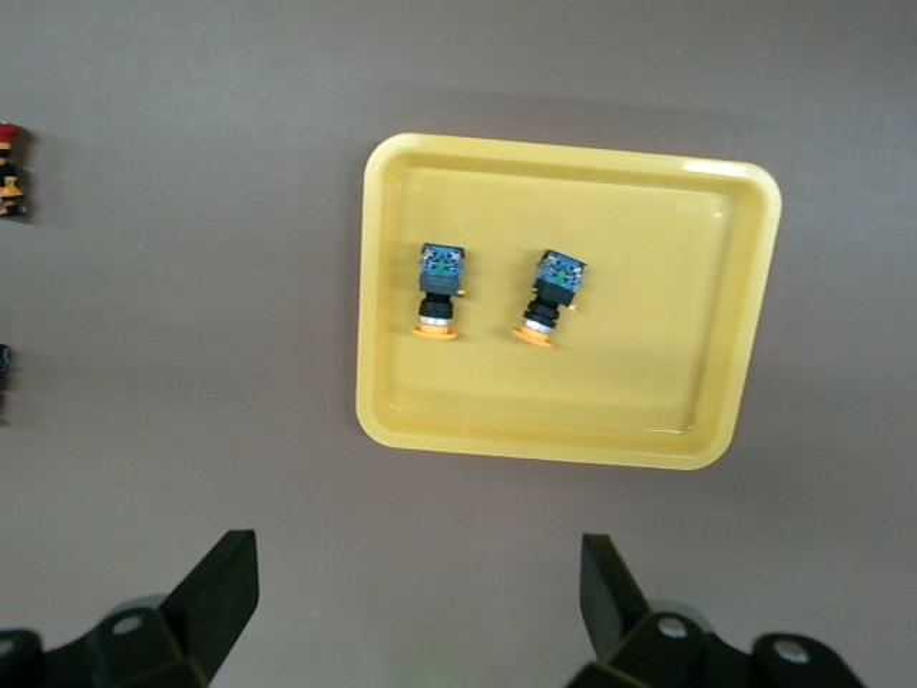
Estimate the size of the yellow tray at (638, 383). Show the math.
Actual size: about 33.2 cm
Edges: (362, 287), (757, 319)
Size in pixels = sqrt((757 - 362)^2 + (319 - 287)^2) = 396 px
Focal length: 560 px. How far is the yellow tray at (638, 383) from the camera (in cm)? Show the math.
Depth = focal length * actual size / size in pixels = 560 * 33.2 / 396 = 46.9 cm
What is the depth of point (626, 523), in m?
0.540
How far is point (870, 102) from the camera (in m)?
0.442
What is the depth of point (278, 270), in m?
0.485
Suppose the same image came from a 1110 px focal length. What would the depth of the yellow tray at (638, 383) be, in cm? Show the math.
Depth = focal length * actual size / size in pixels = 1110 * 33.2 / 396 = 93.1 cm
